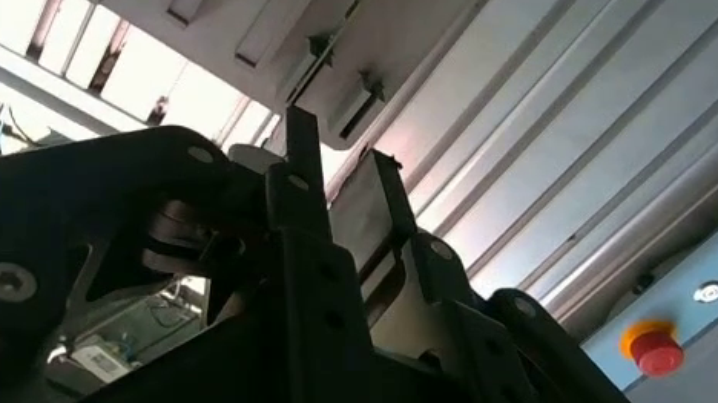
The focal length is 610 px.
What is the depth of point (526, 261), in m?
0.423
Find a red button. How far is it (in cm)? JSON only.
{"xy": [658, 356], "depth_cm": 38.4}
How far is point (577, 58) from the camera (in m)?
0.346
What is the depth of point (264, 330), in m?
0.088
